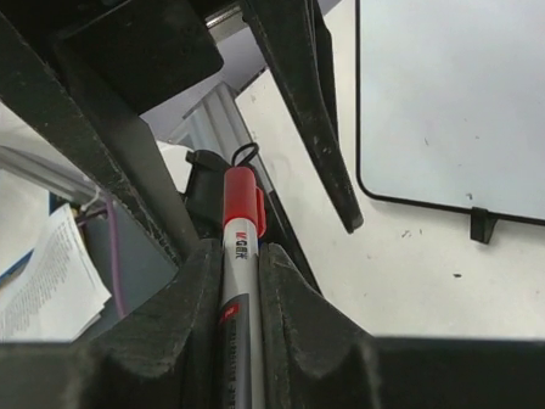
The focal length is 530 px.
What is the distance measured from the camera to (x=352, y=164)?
612mm

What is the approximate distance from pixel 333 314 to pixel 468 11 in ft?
1.38

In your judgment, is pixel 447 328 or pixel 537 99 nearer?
pixel 537 99

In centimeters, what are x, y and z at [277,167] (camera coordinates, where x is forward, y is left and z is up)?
(68.7, -0.6, 4.8)

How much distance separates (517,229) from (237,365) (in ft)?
1.41

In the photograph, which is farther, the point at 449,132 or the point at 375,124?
the point at 375,124

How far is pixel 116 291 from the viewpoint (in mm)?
722

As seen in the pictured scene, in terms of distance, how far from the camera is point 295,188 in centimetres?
65.4

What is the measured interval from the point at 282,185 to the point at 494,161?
279 mm

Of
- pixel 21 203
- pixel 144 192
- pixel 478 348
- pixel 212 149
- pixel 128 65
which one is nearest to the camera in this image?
pixel 478 348

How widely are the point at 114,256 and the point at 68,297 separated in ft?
0.32

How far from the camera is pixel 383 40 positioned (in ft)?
1.65

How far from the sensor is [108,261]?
81.5cm

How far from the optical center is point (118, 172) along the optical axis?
0.15m

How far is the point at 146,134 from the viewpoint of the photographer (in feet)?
0.62

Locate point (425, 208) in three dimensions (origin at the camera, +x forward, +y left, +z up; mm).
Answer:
(531, -151, -4)

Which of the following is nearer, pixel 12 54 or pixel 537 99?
pixel 12 54

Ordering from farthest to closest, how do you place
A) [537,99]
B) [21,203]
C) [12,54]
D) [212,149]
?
1. [21,203]
2. [212,149]
3. [537,99]
4. [12,54]

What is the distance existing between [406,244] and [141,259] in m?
0.41

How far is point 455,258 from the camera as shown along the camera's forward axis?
493 millimetres

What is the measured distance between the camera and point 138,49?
0.564ft

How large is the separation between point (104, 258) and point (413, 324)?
517mm

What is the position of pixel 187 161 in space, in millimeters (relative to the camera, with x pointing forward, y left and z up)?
(549, 89, 45)
